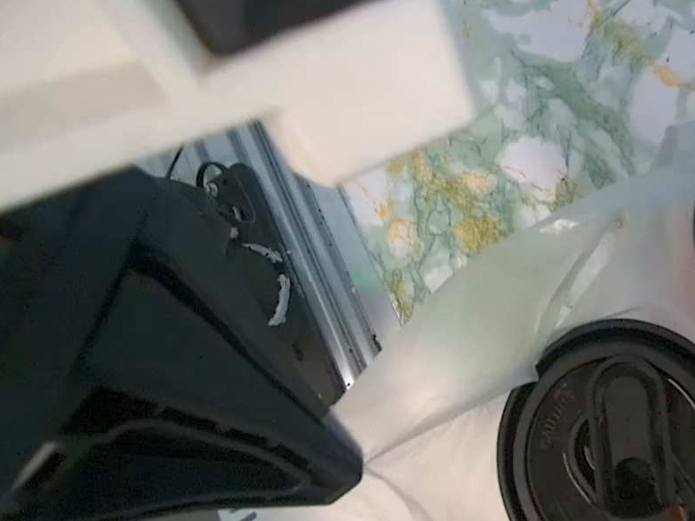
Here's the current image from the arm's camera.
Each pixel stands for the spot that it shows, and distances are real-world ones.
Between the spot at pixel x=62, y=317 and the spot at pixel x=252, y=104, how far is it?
About 5.3 cm
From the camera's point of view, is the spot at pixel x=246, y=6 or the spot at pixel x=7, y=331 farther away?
The spot at pixel x=7, y=331
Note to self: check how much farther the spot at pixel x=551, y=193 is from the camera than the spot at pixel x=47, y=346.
About 27.9 cm
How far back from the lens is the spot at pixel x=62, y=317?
About 10.9 cm
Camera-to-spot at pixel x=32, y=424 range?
About 9.9 cm
